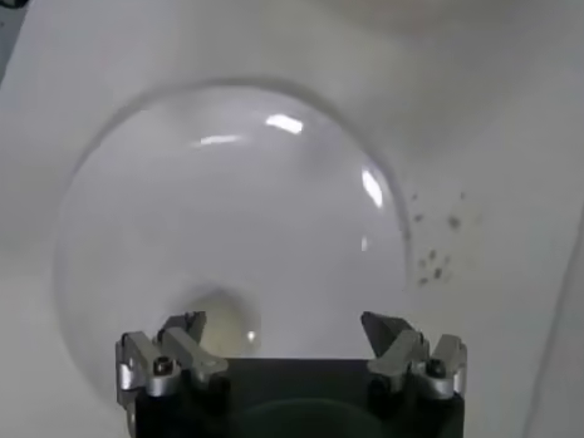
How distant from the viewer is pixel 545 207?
46.8 centimetres

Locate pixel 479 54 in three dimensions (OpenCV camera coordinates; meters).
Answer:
(0.195, -0.172, 0.449)

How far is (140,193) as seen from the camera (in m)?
0.36

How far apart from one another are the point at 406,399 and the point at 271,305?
252mm

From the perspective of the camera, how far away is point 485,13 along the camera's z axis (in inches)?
17.74

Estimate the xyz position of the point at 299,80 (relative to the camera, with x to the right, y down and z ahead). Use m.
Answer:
(0.007, -0.133, 0.404)

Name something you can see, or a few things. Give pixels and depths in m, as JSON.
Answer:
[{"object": "pale mound", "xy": [217, 320], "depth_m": 0.378}]

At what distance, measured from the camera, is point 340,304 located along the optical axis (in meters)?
0.41

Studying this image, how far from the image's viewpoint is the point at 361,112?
418 millimetres

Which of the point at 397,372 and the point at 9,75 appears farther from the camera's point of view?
the point at 9,75

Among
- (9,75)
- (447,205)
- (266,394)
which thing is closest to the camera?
(266,394)

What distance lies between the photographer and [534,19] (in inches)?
18.27

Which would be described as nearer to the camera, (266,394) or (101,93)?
(266,394)

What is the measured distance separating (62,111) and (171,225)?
0.14 m

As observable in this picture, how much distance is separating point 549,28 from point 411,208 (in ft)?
0.83

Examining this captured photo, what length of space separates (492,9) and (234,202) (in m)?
0.34

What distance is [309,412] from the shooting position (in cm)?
13.3

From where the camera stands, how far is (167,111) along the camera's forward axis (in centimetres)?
35.1
